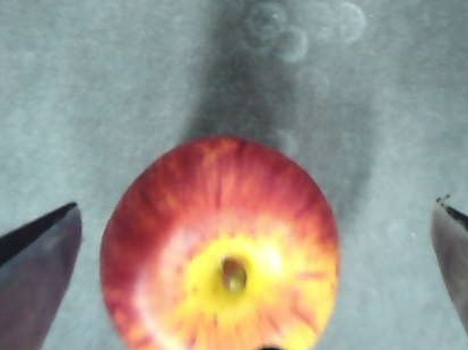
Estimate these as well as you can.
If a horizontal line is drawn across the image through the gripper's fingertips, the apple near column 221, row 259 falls below it.
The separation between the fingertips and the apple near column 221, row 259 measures 2.0 centimetres.
